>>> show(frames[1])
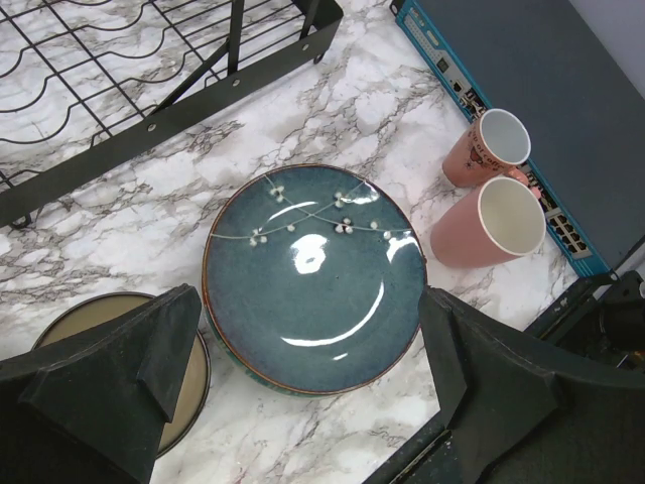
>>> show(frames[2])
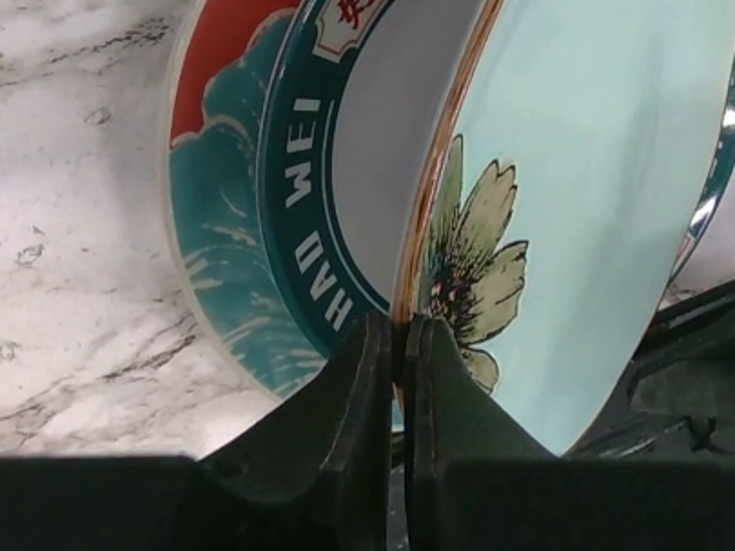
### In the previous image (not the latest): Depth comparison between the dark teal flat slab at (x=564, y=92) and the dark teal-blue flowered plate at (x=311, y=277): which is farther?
dark teal flat slab

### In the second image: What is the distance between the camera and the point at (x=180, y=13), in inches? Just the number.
7.9

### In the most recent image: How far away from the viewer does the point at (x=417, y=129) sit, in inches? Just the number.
8.7

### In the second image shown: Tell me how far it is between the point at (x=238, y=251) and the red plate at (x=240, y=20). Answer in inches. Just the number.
2.5

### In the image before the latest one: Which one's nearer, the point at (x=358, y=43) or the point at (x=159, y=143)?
point at (x=159, y=143)

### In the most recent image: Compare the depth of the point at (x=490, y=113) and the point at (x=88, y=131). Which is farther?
point at (x=88, y=131)

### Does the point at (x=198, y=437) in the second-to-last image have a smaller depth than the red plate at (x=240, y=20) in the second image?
No

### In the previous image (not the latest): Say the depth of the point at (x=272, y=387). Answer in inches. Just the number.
13.1

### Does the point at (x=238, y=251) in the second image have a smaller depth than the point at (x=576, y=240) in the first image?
Yes

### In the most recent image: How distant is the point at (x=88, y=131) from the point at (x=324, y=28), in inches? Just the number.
2.8

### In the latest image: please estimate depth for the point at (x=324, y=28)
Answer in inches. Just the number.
7.6

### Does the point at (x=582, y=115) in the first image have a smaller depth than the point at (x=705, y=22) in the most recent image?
No

